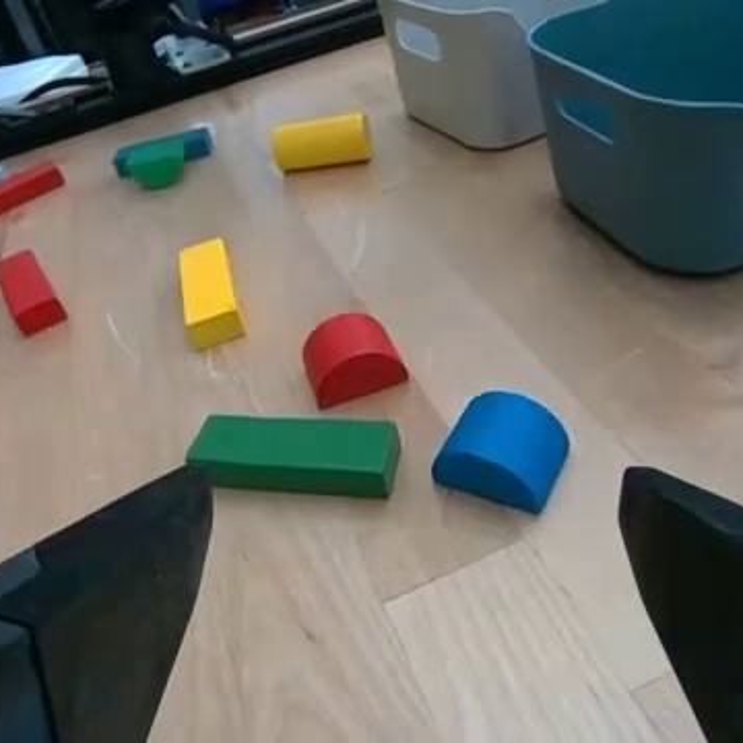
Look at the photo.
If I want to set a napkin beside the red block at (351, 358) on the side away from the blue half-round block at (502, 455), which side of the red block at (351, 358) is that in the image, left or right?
left
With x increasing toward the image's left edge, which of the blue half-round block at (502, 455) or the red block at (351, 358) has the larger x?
the red block
